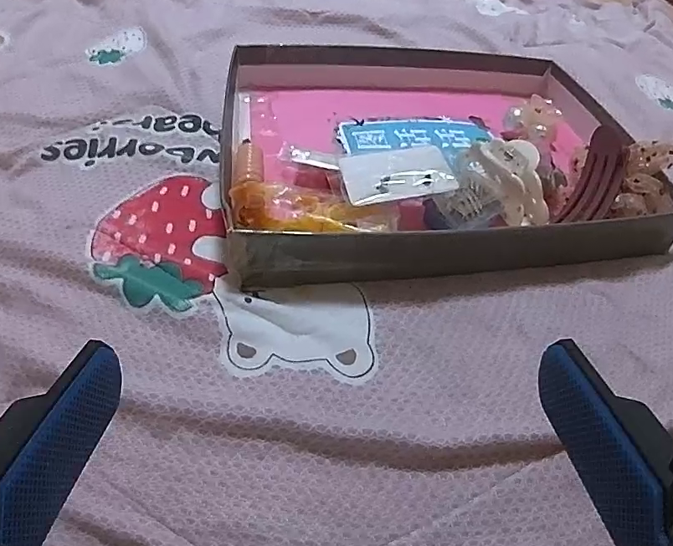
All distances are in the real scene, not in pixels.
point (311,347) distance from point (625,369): 168 mm
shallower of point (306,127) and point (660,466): point (660,466)
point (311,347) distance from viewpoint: 242 mm
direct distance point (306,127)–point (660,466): 346 mm
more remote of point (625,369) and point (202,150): point (202,150)
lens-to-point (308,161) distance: 310 mm
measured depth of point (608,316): 271 mm
